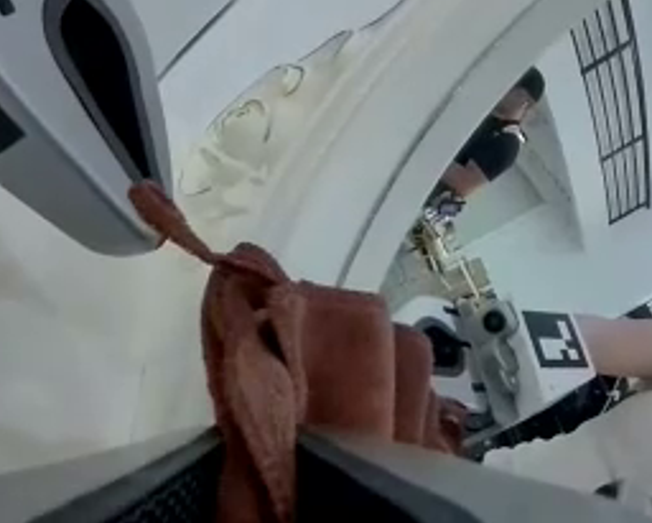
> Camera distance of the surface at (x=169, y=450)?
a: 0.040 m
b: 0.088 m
b
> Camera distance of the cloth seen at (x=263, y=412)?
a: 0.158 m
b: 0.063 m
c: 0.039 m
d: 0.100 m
d
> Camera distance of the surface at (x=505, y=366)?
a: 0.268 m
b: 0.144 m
a
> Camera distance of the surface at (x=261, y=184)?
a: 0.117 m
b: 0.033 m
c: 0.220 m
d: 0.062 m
c
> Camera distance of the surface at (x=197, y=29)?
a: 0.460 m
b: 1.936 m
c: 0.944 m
c
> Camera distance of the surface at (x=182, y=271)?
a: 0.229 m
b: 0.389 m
a
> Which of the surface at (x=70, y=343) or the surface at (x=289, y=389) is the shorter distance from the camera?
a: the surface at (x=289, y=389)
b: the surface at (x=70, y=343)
a
